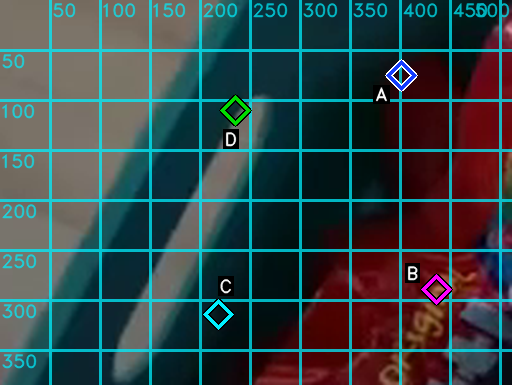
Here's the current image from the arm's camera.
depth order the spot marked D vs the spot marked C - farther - the spot marked C
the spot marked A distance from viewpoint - 11.3 centimeters
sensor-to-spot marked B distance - 9.8 centimeters
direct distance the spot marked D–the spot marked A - 3.3 centimeters
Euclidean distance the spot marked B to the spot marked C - 3.1 centimeters
